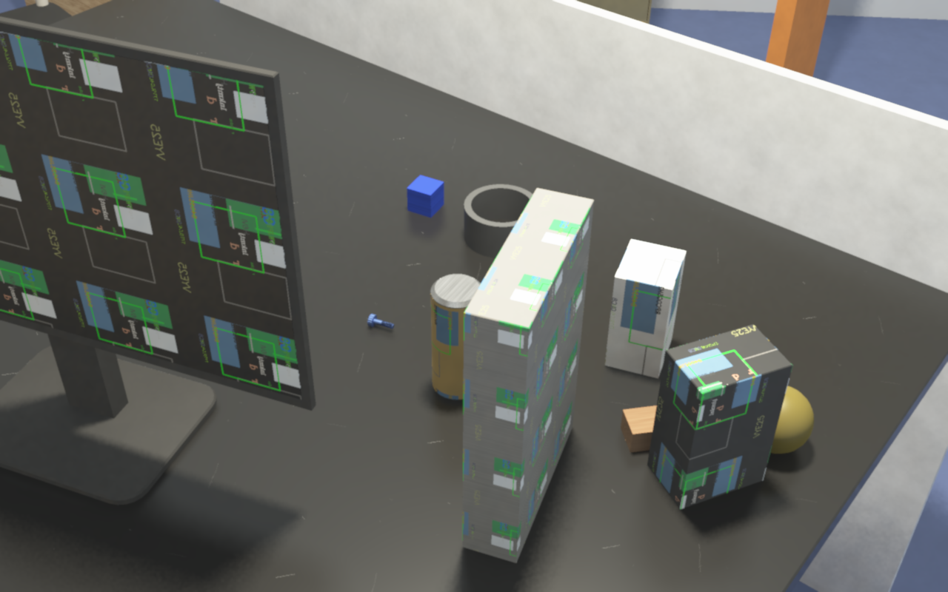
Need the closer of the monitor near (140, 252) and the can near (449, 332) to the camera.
monitor
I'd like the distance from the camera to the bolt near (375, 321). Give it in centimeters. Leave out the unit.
125.0
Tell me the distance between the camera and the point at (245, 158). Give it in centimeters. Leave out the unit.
83.3
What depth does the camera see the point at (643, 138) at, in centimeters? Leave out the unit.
165.6
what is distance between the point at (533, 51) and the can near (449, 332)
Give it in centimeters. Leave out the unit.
74.3
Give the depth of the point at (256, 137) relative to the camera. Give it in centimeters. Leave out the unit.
81.6
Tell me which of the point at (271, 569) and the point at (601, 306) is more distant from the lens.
point at (601, 306)
